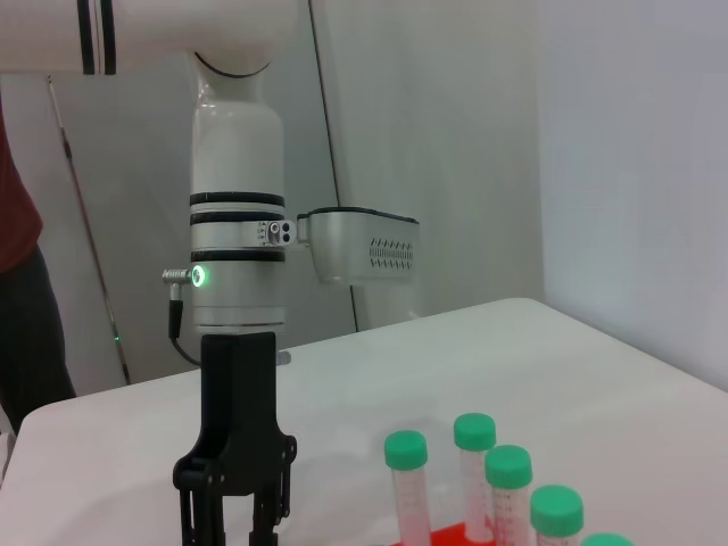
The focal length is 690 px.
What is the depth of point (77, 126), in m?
1.56
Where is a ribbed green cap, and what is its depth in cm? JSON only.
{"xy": [509, 471], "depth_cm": 28.4}
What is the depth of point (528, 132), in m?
0.94
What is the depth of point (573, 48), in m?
0.68
